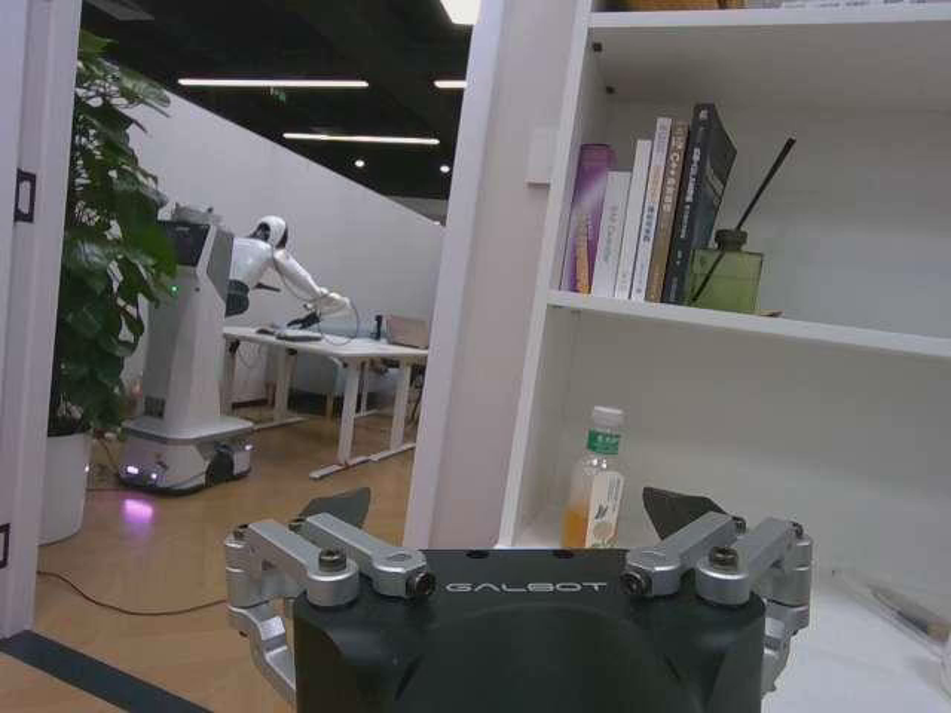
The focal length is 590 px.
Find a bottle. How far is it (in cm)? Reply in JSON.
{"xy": [596, 493], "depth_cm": 73.4}
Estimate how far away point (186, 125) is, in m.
3.699
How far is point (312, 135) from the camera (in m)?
5.991
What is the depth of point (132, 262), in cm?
208.4
